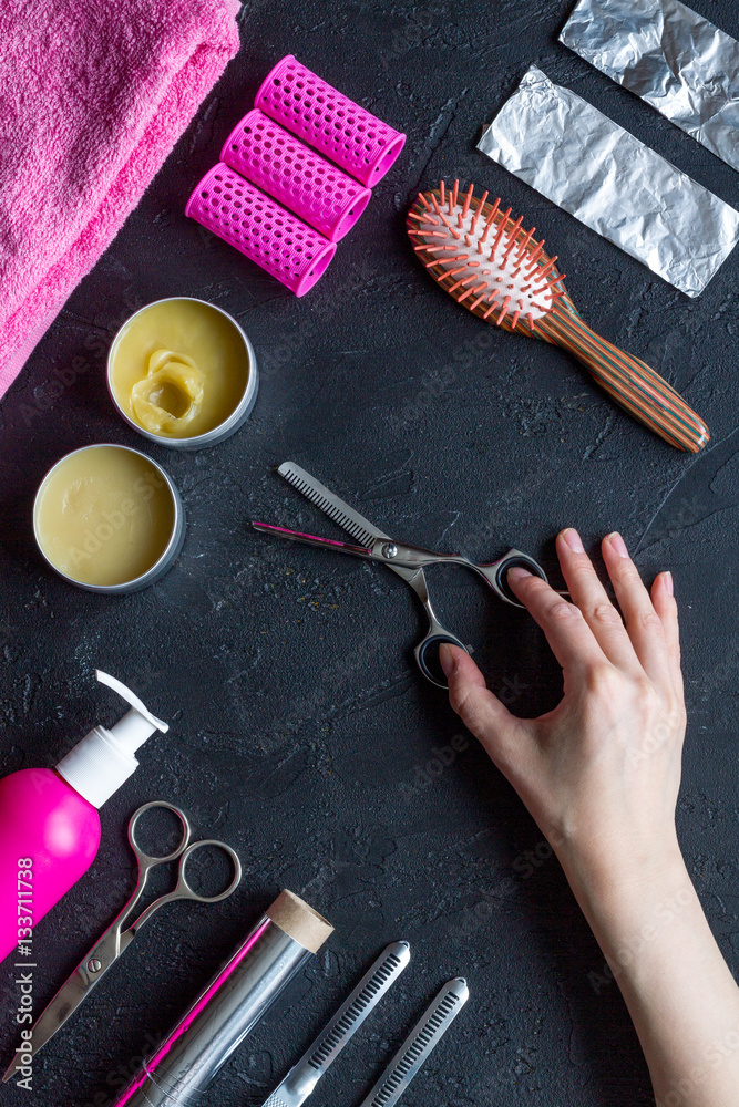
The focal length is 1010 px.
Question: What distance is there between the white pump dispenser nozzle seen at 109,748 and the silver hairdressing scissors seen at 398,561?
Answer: 6.3 inches

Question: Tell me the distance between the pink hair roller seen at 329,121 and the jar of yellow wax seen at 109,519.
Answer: 8.5 inches

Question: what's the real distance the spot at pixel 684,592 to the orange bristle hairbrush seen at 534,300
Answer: 6.4 inches

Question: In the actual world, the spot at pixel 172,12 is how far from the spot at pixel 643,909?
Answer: 18.0 inches

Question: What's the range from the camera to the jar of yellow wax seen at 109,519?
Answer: 18.6 inches

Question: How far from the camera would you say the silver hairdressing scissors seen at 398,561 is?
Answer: 19.2 inches

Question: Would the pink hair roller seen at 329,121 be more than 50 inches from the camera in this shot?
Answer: no

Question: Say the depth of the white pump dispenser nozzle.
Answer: 17.8 inches

